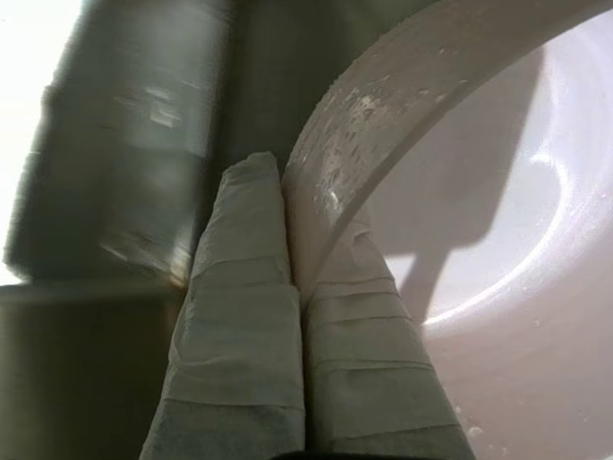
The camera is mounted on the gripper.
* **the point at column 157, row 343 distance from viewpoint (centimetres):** 37.2
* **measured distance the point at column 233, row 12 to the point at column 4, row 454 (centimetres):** 28.0
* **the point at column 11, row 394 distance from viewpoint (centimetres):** 31.6
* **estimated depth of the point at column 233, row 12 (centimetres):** 34.0
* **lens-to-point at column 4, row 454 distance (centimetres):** 28.8
